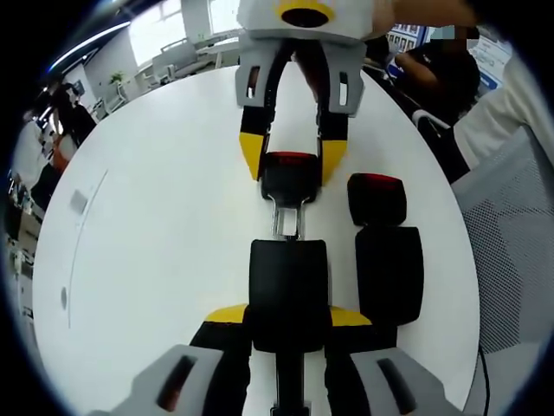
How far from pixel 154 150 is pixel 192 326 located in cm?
25.0

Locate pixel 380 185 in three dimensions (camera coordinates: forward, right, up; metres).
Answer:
(0.135, 0.078, 0.029)

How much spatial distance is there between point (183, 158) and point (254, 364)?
0.233 m

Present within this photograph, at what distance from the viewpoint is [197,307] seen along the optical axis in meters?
0.121

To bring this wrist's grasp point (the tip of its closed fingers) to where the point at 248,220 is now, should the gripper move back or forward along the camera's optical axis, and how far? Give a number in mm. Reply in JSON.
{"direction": "forward", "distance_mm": 40}

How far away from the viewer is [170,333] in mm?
108

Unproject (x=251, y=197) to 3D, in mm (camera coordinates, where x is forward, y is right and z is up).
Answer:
(166, -32, 22)

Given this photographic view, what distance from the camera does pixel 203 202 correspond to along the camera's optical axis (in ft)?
0.540

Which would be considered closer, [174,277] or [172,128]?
[174,277]

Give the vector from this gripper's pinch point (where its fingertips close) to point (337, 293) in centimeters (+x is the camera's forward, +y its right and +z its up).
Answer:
(1.1, 3.5, 0.4)

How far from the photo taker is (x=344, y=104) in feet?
0.386

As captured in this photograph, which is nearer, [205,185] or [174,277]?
[174,277]

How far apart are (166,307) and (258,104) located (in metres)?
0.184

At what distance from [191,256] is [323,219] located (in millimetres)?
118

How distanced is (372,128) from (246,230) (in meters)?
0.229

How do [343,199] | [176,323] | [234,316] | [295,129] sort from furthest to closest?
[295,129] > [343,199] > [176,323] > [234,316]

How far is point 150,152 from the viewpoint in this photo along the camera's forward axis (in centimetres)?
21.0

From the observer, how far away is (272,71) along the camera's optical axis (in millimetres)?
111

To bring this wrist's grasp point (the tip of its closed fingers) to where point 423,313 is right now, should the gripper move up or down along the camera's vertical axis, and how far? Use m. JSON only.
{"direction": "down", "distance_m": 0.024}

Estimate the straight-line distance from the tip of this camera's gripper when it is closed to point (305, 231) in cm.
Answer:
6.2

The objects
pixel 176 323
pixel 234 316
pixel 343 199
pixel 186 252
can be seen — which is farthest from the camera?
pixel 343 199

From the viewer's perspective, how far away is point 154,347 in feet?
0.326

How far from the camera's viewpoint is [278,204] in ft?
0.506

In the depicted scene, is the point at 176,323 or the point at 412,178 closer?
the point at 176,323

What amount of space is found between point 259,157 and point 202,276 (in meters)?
0.111

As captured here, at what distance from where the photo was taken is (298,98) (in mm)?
265

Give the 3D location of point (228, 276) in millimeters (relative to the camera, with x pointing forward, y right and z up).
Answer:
(133, -44, -44)
